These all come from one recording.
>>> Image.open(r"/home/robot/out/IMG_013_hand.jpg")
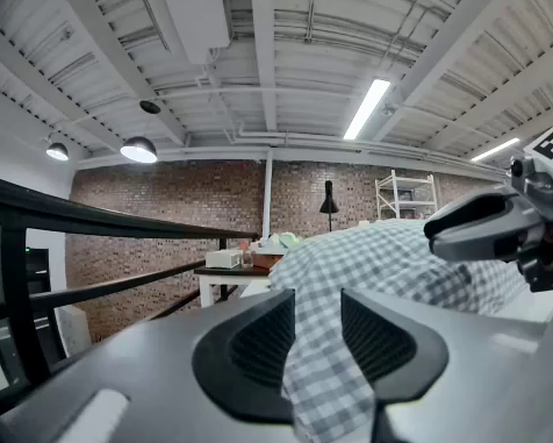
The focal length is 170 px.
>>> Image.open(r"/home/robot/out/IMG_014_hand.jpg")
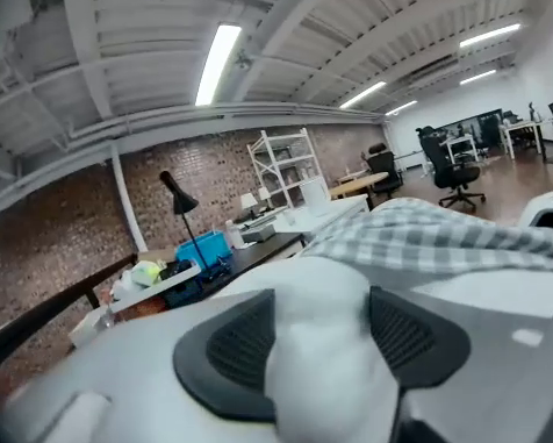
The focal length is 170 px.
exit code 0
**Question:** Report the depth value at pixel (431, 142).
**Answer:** 152 cm

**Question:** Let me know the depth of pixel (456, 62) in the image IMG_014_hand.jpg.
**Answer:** 175 cm

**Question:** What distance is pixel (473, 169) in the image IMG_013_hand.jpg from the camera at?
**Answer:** 266 cm

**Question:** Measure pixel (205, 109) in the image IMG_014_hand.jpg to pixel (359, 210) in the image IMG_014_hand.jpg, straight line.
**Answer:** 279 cm

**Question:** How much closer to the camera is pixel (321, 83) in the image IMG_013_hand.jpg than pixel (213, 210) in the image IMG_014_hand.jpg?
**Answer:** 91 cm

